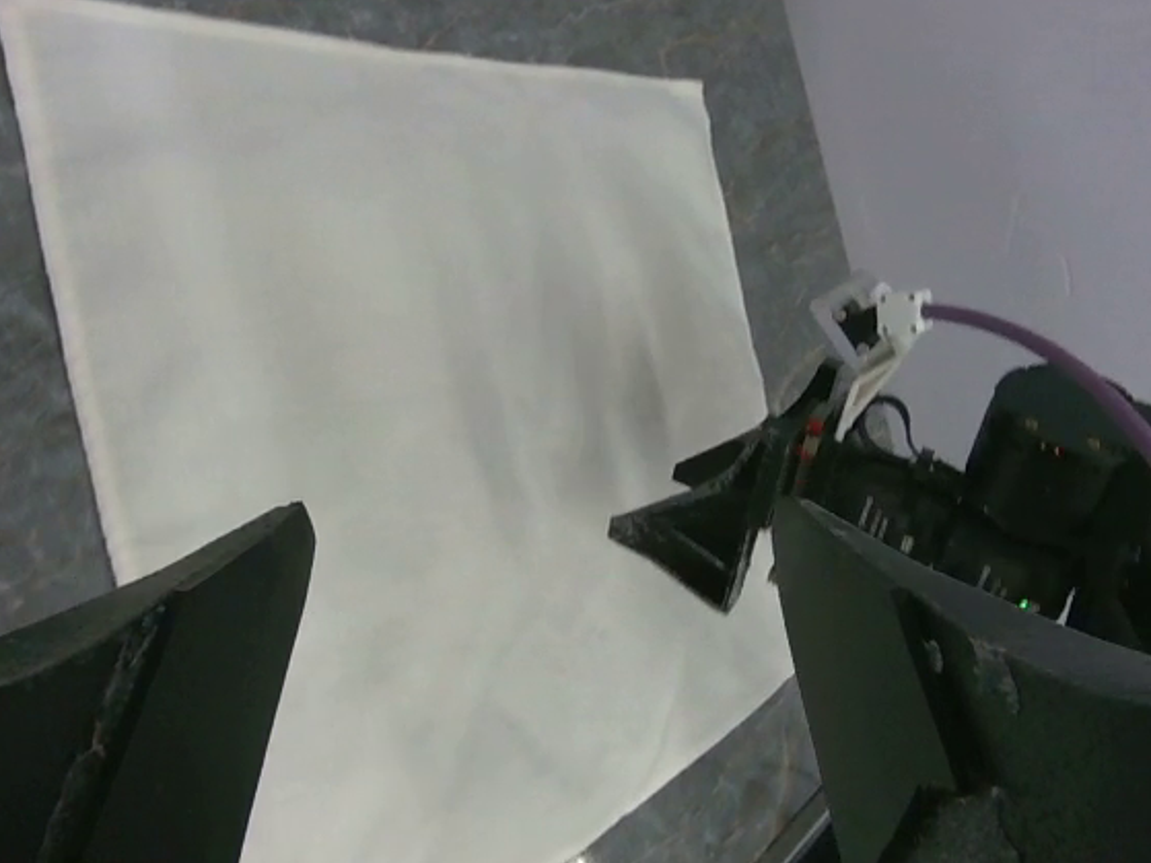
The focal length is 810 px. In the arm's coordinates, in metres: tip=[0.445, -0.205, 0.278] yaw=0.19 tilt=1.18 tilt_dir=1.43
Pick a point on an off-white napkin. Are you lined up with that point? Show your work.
Off-white napkin: at (416, 295)
Where the gripper would land if lowered vertically: (168, 544)
Error right in the image ≈ 0.120 m
Error up in the image ≈ 0.140 m
Image right, in the arm's axes = (cos(yaw), sin(yaw)) = (cos(0.19), sin(0.19)) = (0.982, 0.189)
Image up, in the arm's axes = (-sin(yaw), cos(yaw)) = (-0.189, 0.982)
Move = error right × image right + error up × image up = 0.120 × (0.982, 0.189) + 0.140 × (-0.189, 0.982) = (0.091, 0.160) m
Goal = tip + move = (0.445, -0.205) + (0.091, 0.160) = (0.536, -0.045) m
Length of the move = √(0.091² + 0.160²) = 0.184 m
Lined up (within 0.02 m)? 0.184 ≥ 0.02, so no
